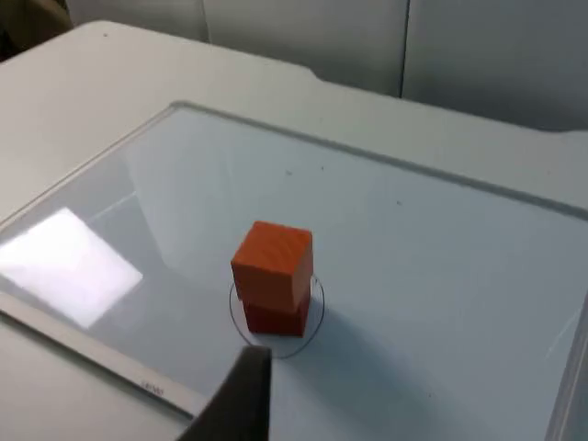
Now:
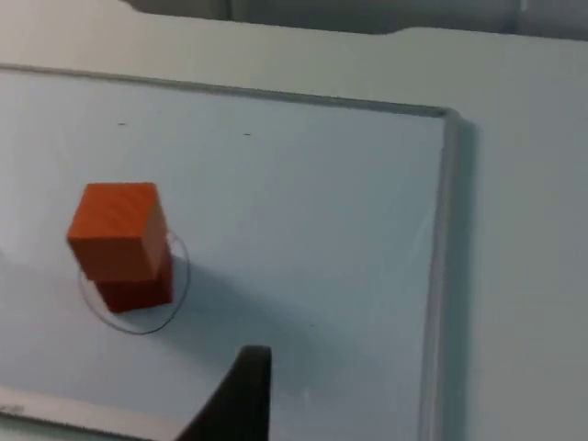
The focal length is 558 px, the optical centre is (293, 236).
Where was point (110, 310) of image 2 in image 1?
[250, 330]
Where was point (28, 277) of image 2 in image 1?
[190, 287]
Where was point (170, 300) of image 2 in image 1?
[301, 335]
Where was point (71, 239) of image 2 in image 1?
[234, 263]
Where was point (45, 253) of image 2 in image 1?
[207, 270]
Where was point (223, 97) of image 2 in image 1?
[385, 165]
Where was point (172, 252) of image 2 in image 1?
[311, 293]
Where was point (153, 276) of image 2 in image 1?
[294, 310]
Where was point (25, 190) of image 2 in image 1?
[203, 215]
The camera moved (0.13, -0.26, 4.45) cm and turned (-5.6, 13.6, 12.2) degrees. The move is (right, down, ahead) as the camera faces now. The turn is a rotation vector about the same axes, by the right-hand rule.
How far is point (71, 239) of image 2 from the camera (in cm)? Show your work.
Same point in image 1: (234, 263)
Lens distortion: small
Corrected for the turn = (234, 263) rotated by (5.6, -13.6, -12.2) degrees = (97, 236)
Parallax in x = 97 - 71 = 26 px
Pixels from centre = 97 - 293 = -196 px
Depth = (focal length · move right - pixels from centre · move ahead) / parallax = (558 · 0.13 - (-196) · 4.45) / 26 = (72.54 - (-872.2)) / 26 = 944.74 / 26 = 36.3 cm
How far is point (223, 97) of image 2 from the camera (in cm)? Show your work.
Same point in image 1: (385, 165)
Lens distortion: small
Corrected for the turn = (385, 165) rotated by (5.6, -13.6, -12.2) degrees = (230, 106)
Parallax in y = 106 - 97 = 9 px, too small to triangulate
Depth by eye ≈ 63.3 cm
